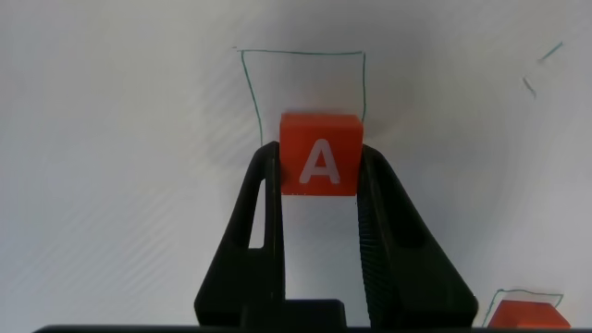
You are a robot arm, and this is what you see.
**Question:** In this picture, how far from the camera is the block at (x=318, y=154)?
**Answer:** about 10.9 cm

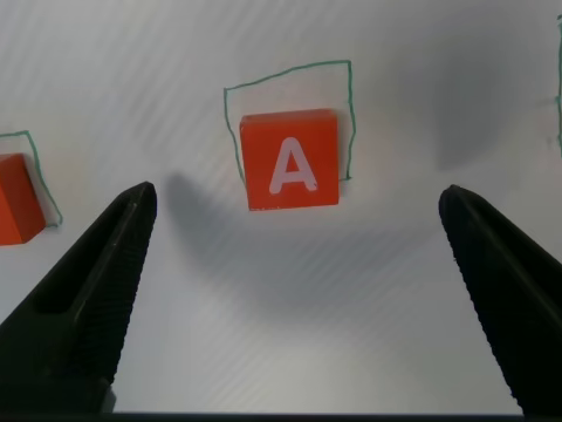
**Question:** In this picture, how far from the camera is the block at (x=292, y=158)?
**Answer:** about 11.8 cm

